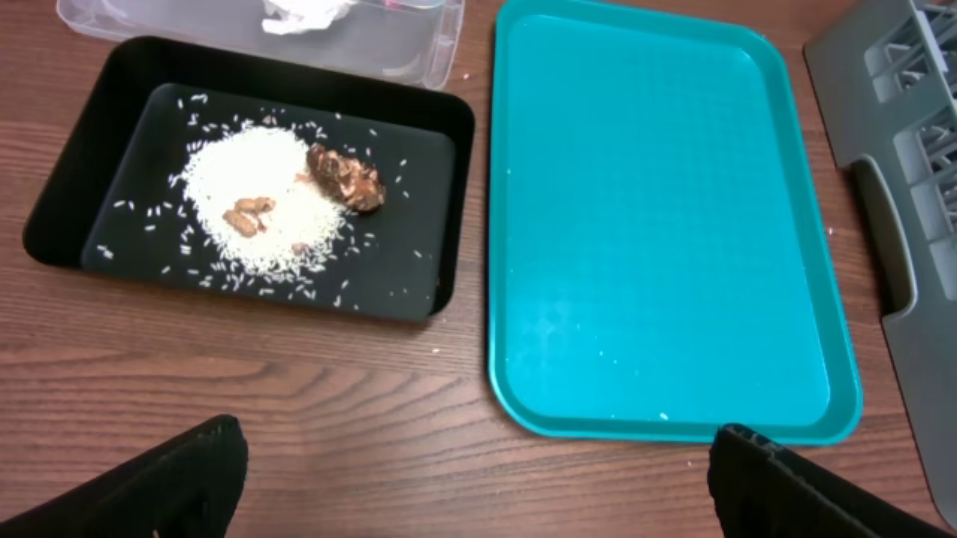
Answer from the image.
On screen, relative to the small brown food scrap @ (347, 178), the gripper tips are lower.
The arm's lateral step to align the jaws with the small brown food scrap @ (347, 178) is 10 centimetres left.
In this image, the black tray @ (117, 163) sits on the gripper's left.
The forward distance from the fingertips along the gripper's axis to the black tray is 28 centimetres.
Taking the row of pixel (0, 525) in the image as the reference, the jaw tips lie above it.
